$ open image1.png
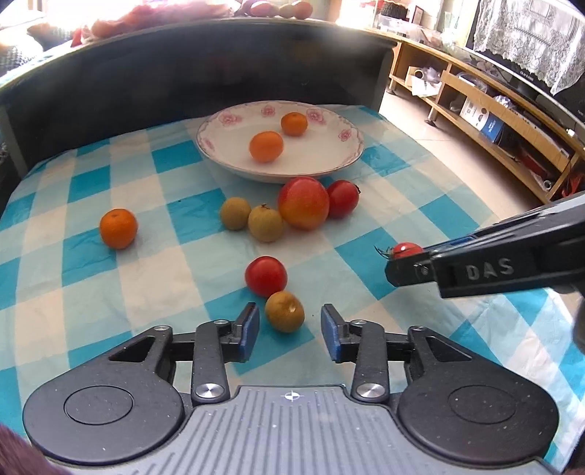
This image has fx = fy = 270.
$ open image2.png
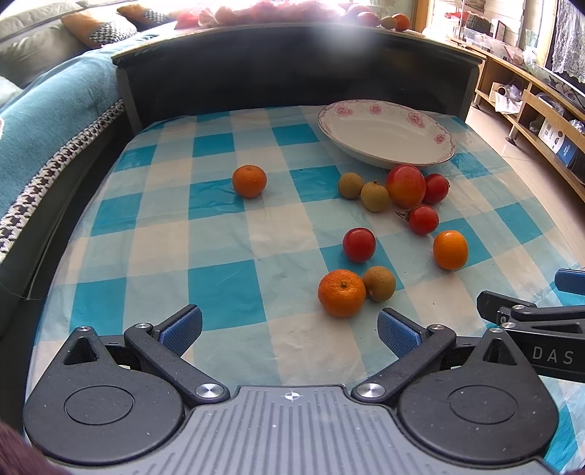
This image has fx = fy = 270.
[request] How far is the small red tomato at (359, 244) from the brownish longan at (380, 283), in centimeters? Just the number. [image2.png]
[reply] 3.6
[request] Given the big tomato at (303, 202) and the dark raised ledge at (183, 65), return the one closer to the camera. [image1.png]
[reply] big tomato
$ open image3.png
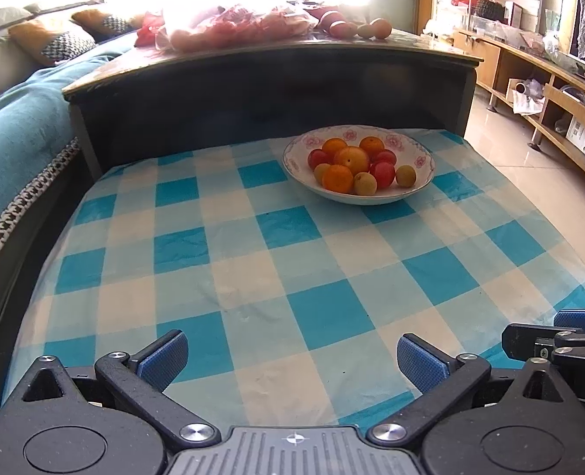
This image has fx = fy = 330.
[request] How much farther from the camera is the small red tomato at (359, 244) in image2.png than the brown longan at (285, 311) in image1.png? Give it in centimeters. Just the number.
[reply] 5.3
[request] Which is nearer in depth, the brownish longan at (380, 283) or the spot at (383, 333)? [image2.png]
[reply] spot at (383, 333)
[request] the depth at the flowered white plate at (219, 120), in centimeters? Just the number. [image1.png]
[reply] 30.0
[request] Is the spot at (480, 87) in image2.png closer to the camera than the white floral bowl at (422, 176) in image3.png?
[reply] No.
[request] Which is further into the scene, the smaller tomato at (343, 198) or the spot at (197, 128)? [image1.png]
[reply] spot at (197, 128)
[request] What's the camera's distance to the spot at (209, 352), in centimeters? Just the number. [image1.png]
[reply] 8.1
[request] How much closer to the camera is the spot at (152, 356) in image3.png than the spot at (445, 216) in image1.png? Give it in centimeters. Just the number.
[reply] 15.8
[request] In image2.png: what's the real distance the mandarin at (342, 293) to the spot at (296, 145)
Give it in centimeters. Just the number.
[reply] 22.8
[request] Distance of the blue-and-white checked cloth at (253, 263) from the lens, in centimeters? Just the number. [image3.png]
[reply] 29.5
